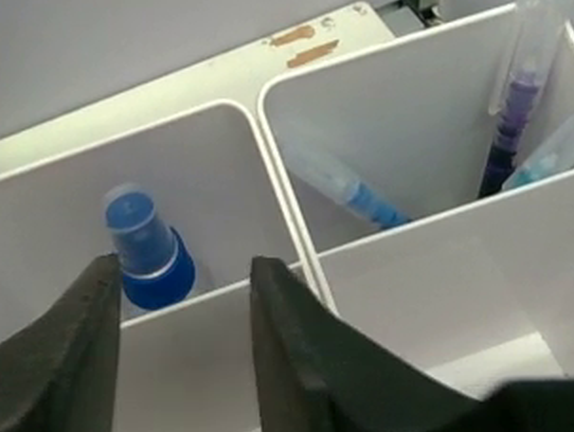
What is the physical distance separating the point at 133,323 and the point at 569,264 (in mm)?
144

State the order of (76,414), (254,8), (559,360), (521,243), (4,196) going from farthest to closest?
1. (254,8)
2. (559,360)
3. (521,243)
4. (4,196)
5. (76,414)

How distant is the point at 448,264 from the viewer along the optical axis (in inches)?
9.11

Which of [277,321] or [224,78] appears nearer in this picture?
[277,321]

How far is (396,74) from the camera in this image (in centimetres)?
22.9

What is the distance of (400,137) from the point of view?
0.247 m

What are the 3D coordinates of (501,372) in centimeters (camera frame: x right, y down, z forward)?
(8.1, 5.9, 30.2)

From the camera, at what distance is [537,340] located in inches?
12.07

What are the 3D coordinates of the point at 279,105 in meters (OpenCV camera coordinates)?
(-0.003, -0.033, 0.221)

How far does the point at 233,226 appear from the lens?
0.233m

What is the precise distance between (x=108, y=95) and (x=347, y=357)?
339 mm

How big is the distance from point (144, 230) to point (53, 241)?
4.1 centimetres

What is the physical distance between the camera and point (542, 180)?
0.218 m

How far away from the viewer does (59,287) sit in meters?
0.237

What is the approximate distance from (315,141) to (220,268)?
5.0 centimetres

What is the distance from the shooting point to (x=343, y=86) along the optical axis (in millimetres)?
225

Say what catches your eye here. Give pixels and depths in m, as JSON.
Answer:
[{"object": "white compartment box", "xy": [468, 237], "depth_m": 0.224}]

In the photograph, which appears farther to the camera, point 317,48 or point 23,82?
point 317,48
